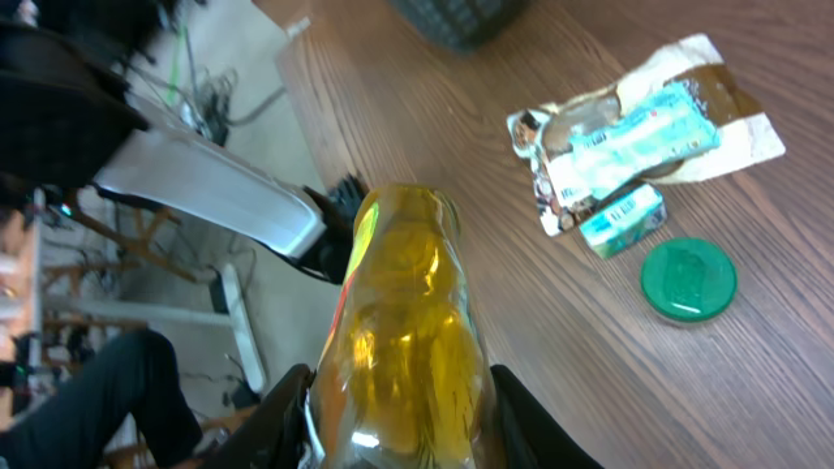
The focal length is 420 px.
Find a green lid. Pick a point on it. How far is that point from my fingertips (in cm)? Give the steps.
Where the fingertips would meet: pixel (412, 387), depth ≈ 9.5 cm
Green lid: pixel (687, 278), depth ≈ 32.5 cm
Ahead = object depth - fingertip depth = 32.5 - 9.5 = 23.0 cm
Right of the fingertips ≈ 21.3 cm
Down from the fingertips ≈ 0.0 cm
Distance = √(ahead² + right² + down²) = √(23.0² + 21.3² + 0.0²) = 31.3 cm
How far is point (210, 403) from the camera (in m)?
1.86
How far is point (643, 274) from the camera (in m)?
0.34
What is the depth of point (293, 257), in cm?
43.6
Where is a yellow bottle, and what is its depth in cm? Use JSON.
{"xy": [404, 411], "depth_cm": 7.5}
